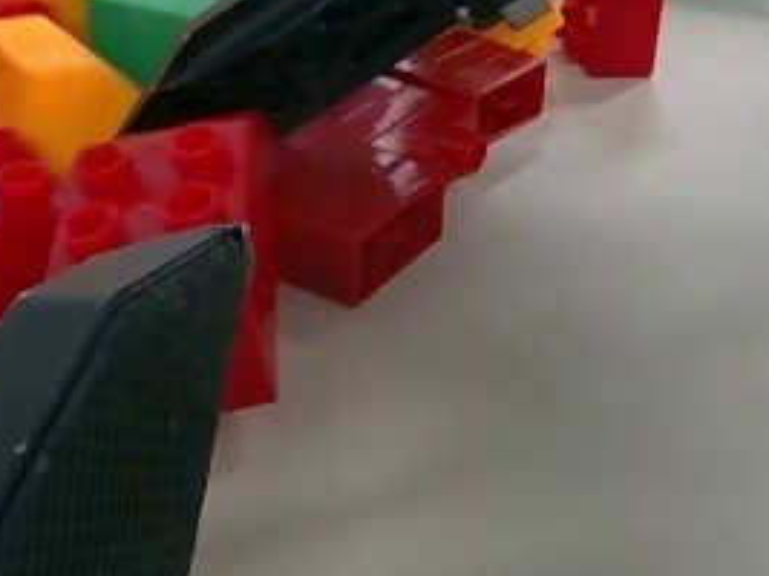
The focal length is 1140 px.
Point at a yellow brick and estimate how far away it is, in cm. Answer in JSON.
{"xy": [67, 102], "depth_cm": 21.4}
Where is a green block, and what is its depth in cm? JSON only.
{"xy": [142, 15], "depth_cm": 23.5}
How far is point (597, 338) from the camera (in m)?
0.221
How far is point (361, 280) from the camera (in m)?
0.215
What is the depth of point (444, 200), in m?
0.261
